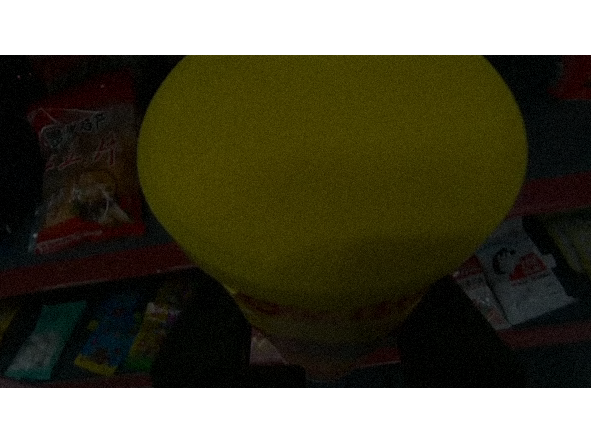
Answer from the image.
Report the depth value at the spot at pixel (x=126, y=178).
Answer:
44.1 centimeters
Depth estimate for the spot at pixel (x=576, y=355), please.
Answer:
92.5 centimeters
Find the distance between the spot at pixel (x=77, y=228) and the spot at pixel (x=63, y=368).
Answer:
56.8 centimeters
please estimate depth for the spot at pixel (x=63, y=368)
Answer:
77.5 centimeters
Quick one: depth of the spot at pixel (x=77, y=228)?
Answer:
42.5 centimeters
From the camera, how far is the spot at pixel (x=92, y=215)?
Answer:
41.8 centimeters
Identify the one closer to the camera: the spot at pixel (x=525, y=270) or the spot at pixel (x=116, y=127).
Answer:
the spot at pixel (x=116, y=127)
